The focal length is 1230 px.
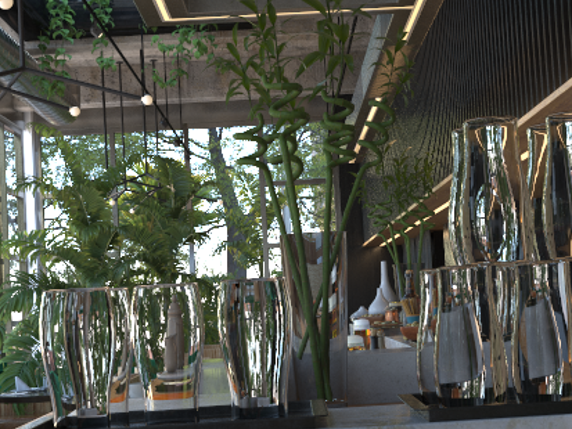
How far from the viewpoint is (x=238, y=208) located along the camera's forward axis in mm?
16144

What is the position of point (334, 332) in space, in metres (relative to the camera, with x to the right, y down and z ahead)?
(0.14, 0.34, 3.53)

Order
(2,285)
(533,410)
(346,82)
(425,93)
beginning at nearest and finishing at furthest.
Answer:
(533,410)
(425,93)
(2,285)
(346,82)

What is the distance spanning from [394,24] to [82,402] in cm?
281

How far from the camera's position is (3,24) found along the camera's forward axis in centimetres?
1203

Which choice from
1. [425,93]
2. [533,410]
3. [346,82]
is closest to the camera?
[533,410]

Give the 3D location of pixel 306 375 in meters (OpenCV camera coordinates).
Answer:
(0.06, 0.46, 3.52)

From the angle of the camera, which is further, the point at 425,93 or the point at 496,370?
the point at 425,93

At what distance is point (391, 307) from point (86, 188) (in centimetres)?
571

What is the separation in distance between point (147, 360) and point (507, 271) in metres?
0.55

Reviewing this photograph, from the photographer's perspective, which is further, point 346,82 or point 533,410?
point 346,82

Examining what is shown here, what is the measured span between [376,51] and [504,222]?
10.8ft

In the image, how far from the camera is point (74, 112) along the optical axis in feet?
25.3

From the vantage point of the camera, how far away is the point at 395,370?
12.3 feet

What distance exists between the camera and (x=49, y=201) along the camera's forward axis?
16.2 meters

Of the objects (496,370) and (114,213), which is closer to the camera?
(496,370)

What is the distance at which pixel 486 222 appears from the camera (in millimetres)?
1709

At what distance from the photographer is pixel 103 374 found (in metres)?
1.69

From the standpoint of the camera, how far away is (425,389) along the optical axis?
1824mm

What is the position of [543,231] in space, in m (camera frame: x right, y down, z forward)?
(0.38, 0.03, 1.82)

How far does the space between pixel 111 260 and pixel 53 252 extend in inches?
25.3

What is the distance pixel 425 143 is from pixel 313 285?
5.06 m

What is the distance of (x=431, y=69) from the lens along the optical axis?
7975mm
